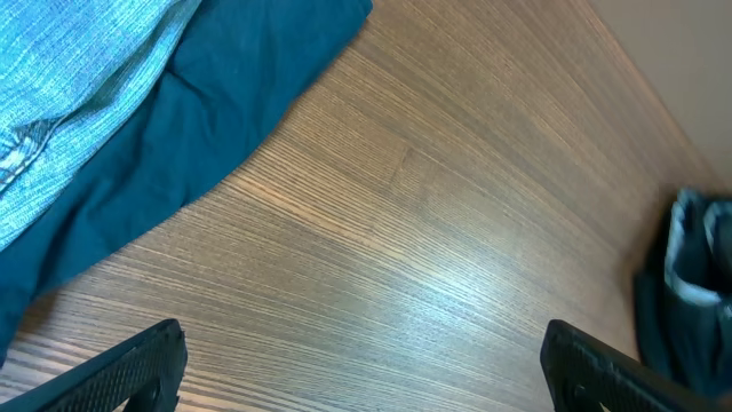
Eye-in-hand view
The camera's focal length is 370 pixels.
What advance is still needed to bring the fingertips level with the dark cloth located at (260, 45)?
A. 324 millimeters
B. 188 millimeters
B. 188 millimeters
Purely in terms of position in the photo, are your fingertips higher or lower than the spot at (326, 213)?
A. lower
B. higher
A. lower
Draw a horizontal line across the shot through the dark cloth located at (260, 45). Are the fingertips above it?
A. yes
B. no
B. no
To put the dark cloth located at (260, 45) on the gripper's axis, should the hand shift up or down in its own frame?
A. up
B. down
A. up
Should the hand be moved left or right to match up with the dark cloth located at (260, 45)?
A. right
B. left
B. left
